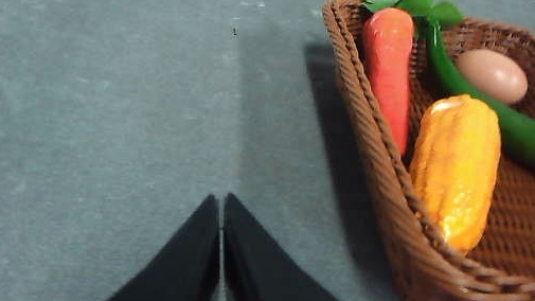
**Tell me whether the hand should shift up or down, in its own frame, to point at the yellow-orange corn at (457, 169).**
Down.

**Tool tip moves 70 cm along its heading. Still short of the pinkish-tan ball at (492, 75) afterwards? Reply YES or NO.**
NO.

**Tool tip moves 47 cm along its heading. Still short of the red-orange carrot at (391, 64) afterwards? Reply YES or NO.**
NO.

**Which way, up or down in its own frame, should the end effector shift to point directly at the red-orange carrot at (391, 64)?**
Down.

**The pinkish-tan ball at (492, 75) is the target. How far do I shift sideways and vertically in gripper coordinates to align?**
21.6 cm right / 5.3 cm down.

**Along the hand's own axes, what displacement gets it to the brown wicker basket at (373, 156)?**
7.7 cm right / 4.7 cm down / 11.5 cm forward.

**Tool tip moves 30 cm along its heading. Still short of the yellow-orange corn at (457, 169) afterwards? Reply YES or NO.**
NO.

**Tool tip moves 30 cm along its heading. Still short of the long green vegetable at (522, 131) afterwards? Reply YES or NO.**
NO.

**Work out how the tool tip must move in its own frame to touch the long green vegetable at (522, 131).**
20.8 cm right / 7.3 cm down / 20.1 cm forward.

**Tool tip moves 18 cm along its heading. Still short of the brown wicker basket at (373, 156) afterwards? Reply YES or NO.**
NO.

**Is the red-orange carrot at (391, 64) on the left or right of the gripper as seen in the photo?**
Right.

